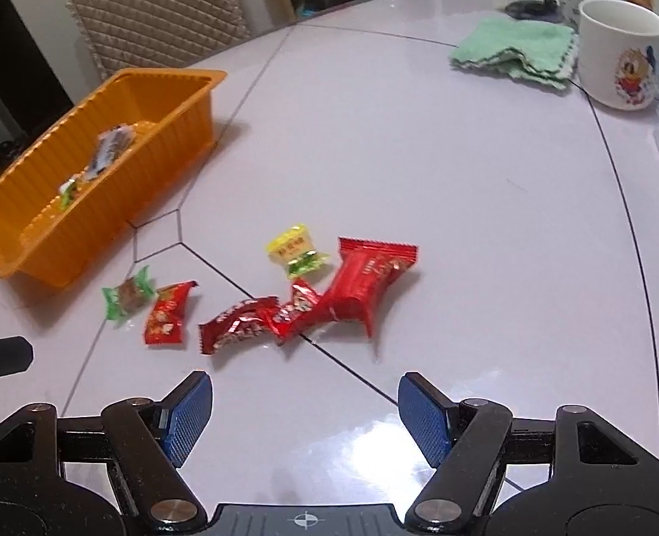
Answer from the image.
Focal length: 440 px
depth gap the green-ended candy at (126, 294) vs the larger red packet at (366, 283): 66 millimeters
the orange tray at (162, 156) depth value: 383 millimeters
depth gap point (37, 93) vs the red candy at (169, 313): 2174 millimeters
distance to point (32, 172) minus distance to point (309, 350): 167 millimeters
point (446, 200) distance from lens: 314 millimeters
